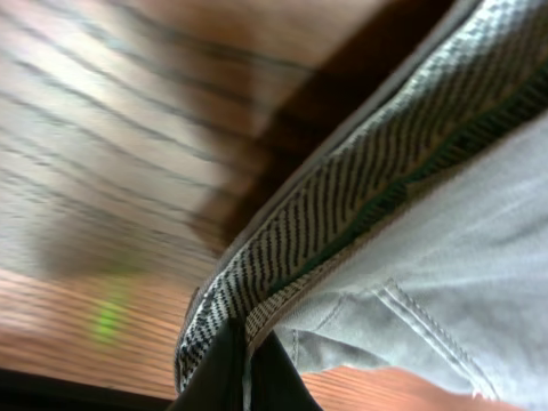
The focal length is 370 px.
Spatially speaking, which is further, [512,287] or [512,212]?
[512,287]

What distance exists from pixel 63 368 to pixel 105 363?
0.02m

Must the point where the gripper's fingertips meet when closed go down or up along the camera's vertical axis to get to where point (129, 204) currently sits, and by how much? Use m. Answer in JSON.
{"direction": "up", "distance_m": 0.034}

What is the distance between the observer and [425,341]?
0.13m

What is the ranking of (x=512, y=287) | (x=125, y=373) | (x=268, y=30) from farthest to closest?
1. (x=125, y=373)
2. (x=512, y=287)
3. (x=268, y=30)

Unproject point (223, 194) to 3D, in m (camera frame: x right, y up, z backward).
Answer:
(-0.012, 0.003, -0.089)

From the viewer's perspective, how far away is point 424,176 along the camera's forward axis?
8.4 cm

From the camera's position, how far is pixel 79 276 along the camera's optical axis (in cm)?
11.0

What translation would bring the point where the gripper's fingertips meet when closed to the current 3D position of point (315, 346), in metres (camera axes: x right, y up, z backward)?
(0.021, -0.014, -0.032)

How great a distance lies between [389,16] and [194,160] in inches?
1.81

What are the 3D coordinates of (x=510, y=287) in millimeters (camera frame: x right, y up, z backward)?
(73, -25, -119)

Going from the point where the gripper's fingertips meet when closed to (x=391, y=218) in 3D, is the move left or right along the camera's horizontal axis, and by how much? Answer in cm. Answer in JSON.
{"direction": "right", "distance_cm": 3.4}

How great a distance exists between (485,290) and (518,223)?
3.0cm

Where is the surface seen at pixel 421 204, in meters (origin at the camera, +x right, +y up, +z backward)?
(0.032, 0.000, -0.083)

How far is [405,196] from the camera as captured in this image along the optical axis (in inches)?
3.35

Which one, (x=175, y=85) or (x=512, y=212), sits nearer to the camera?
(x=175, y=85)

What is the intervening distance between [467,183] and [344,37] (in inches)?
1.66

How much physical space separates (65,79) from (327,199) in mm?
57

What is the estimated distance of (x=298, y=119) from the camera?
0.247ft

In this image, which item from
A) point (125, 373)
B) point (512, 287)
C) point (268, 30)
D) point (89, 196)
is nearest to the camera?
point (268, 30)

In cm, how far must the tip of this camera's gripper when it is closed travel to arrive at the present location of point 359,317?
4.2

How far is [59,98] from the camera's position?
67 mm

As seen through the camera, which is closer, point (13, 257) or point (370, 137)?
point (370, 137)

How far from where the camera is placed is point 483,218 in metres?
0.09

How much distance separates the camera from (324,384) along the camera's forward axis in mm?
200

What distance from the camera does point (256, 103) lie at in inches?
2.82

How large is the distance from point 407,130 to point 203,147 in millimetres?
41
